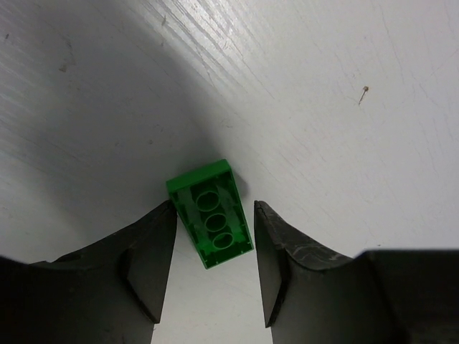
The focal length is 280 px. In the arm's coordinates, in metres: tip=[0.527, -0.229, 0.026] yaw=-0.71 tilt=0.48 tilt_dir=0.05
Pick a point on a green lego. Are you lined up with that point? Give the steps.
Green lego: at (204, 195)
Going straight down, the gripper lands at: (214, 206)
Offset right in the picture ≈ -0.004 m
Offset up in the picture ≈ 0.008 m
Picture right, in the arm's axes = (cos(yaw), sin(yaw)) = (cos(-0.71), sin(-0.71)) = (0.758, -0.652)
Picture up, in the arm's axes = (-sin(yaw), cos(yaw)) = (0.652, 0.758)
Move = offset right * picture right + offset up * picture up = -0.004 * (0.758, -0.652) + 0.008 * (0.652, 0.758) = (0.002, 0.009) m
Target = tip + move = (0.527, -0.229) + (0.002, 0.009) = (0.529, -0.220) m
Distance to move = sqrt(0.002^2 + 0.009^2) = 0.009 m
Lined up (within 0.02 m)? 0.009 < 0.02, so yes
